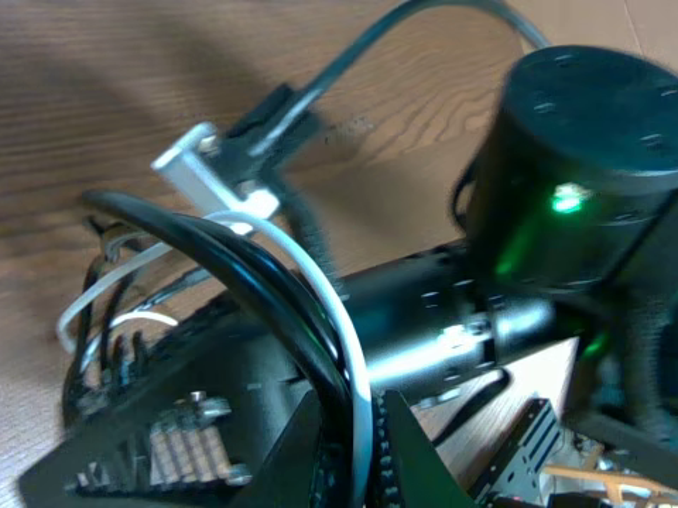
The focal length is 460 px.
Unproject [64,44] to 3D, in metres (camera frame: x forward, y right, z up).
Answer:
(0.343, -0.202, 0.155)

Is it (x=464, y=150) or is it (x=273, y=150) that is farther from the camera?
(x=464, y=150)

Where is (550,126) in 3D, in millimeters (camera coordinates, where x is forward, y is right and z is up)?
(117, 55, 33)

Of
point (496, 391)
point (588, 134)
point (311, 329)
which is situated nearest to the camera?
point (311, 329)

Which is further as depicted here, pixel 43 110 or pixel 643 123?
pixel 43 110

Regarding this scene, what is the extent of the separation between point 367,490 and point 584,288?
0.106 m

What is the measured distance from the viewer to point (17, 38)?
326 millimetres

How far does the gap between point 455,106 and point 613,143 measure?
57.4 cm

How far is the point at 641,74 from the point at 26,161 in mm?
352

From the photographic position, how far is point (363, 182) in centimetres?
50.9

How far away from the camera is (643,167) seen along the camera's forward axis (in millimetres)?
109

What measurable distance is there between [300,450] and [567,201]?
0.094m

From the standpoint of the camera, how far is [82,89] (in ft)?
1.133

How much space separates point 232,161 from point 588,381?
0.151 meters

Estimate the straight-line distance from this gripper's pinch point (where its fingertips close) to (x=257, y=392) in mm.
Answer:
39

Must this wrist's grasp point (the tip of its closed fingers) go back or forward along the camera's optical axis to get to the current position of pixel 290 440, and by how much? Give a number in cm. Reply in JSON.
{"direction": "back", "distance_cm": 2.4}

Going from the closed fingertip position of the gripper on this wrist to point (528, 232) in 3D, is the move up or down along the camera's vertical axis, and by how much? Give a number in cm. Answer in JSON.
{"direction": "up", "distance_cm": 4.0}

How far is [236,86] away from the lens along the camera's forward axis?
42.9 cm

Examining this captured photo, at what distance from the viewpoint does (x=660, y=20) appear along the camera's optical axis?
674mm

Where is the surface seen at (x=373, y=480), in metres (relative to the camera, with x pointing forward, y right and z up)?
(0.078, 0.006, -0.039)

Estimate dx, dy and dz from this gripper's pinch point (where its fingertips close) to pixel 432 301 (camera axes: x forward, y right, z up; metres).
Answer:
(0.070, 0.031, 0.017)

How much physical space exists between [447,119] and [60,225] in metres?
0.490

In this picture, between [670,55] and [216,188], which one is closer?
[216,188]

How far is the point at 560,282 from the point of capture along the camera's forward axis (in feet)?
0.469

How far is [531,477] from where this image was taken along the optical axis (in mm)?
560

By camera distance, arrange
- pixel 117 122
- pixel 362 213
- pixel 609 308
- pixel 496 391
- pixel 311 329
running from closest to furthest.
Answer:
1. pixel 311 329
2. pixel 609 308
3. pixel 117 122
4. pixel 362 213
5. pixel 496 391

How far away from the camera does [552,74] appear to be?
13.0 centimetres
